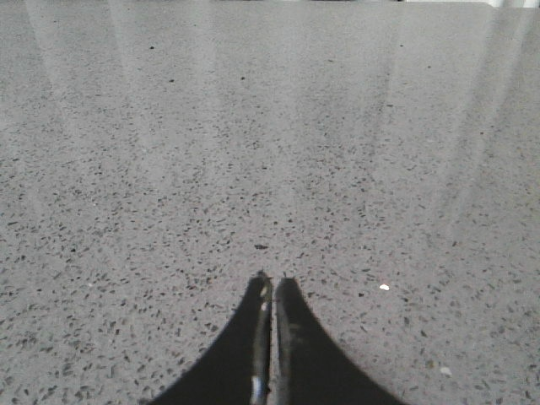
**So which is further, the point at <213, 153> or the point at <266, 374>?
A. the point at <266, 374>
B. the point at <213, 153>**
B. the point at <213, 153>

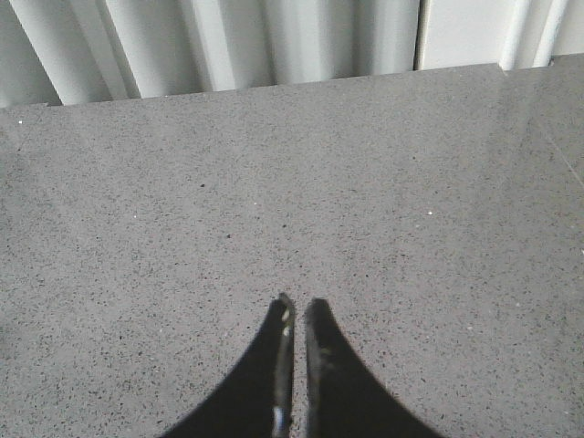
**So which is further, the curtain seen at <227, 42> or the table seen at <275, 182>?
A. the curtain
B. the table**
A. the curtain

